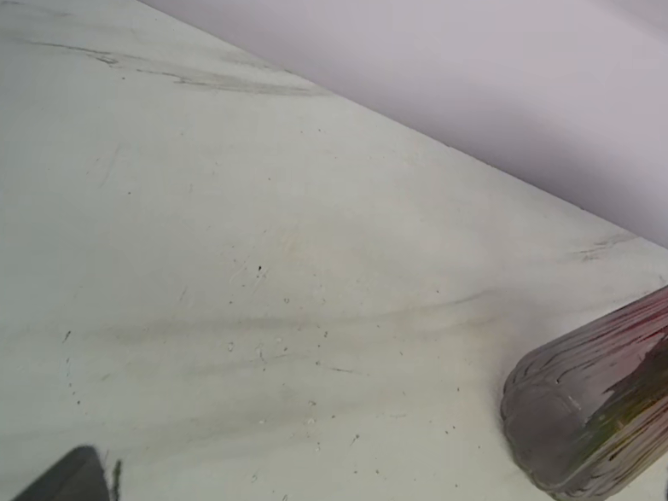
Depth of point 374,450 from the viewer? 0.414 m
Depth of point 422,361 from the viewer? 0.462 m
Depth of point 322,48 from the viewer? 0.576 m
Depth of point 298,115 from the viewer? 0.559 m
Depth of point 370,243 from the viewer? 0.506 m
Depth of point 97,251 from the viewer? 0.419 m
